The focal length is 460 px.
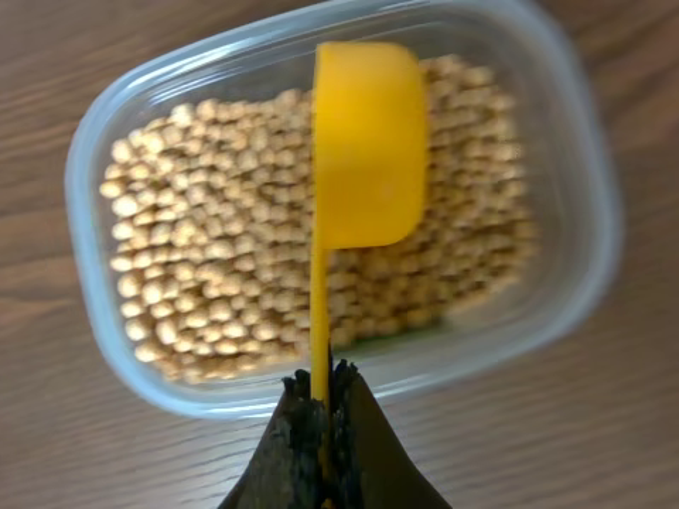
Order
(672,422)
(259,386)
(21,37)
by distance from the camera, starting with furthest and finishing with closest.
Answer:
(21,37)
(672,422)
(259,386)

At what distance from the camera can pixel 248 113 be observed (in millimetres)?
153

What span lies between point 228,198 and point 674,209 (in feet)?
0.62

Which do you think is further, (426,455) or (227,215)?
(426,455)

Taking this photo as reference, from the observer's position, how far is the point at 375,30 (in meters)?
0.15

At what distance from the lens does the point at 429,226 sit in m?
0.17

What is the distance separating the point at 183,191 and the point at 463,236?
0.10 metres

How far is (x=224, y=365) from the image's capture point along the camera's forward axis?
141mm

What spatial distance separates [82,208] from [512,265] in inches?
5.72

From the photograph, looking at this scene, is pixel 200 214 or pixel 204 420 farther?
pixel 204 420

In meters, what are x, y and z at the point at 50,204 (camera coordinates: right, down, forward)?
(-0.143, -0.025, 0.217)

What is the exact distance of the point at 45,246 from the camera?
21.6 cm

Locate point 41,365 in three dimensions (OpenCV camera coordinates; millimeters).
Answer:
(-145, 54, 213)

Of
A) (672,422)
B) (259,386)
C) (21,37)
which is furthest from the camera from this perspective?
(21,37)

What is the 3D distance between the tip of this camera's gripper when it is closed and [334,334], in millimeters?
56

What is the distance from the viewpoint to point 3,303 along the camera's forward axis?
8.48 inches

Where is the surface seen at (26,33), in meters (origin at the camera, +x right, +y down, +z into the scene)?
(-0.160, -0.113, 0.223)

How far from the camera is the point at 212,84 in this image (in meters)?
0.15

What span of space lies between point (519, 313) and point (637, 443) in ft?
0.36

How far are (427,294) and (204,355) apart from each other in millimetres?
78

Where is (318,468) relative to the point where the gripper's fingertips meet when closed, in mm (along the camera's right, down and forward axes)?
(3, -3, -28)

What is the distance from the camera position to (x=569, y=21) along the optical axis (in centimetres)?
21.1

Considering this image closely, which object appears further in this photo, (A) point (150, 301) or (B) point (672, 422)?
(B) point (672, 422)

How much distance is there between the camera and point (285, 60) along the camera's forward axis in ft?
0.49

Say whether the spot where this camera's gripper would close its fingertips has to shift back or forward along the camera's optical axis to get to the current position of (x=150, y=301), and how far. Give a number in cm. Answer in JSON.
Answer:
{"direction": "forward", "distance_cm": 4.6}

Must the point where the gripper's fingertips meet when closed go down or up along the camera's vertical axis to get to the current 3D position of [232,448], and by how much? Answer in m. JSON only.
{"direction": "down", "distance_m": 0.055}

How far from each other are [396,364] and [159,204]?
0.09 meters
